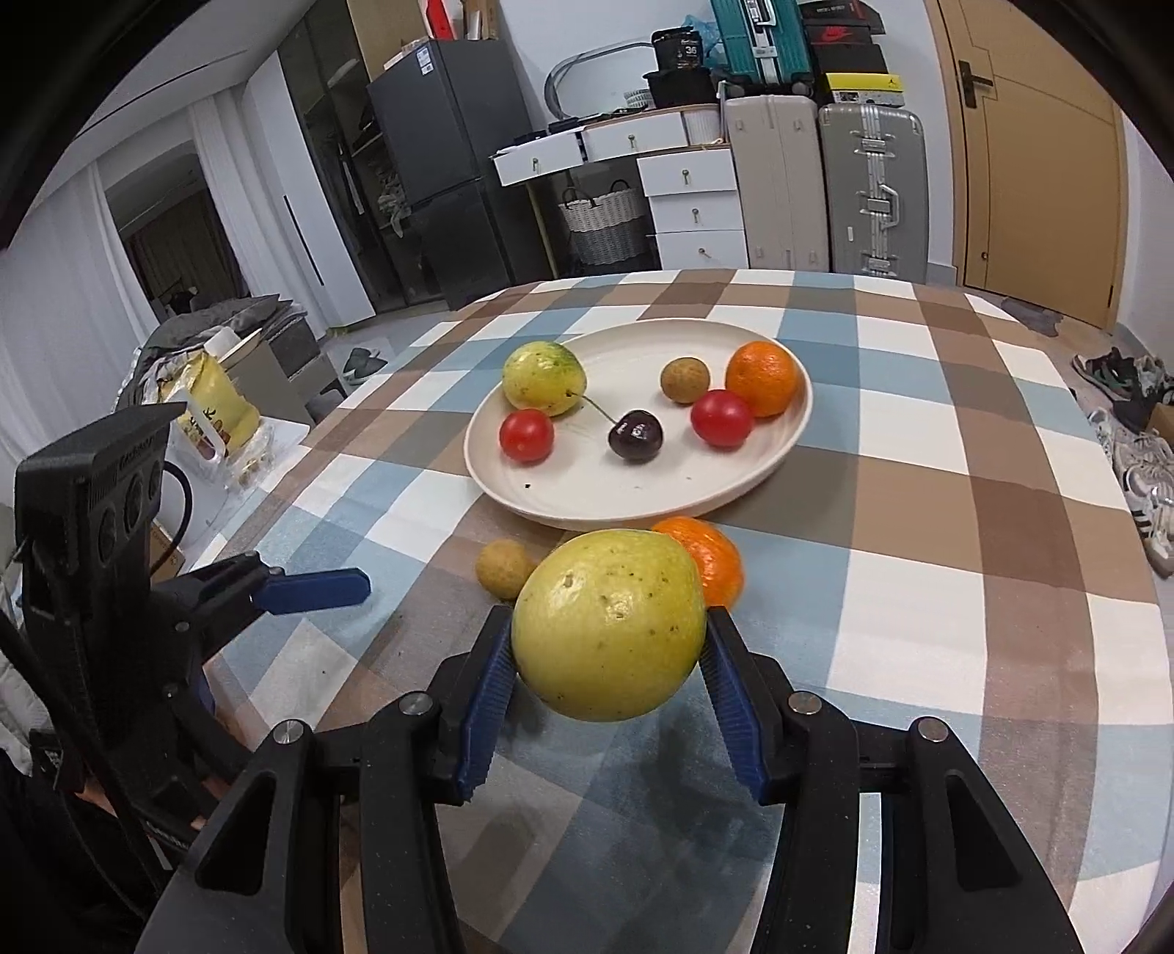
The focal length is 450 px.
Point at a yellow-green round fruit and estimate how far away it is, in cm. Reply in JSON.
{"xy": [607, 624], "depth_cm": 9.5}
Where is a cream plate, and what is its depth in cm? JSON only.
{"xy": [762, 470], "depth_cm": 17.2}
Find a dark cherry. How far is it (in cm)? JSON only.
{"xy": [634, 437], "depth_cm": 21.8}
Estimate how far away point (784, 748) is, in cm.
6.8
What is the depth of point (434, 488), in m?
0.273
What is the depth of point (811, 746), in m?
0.063
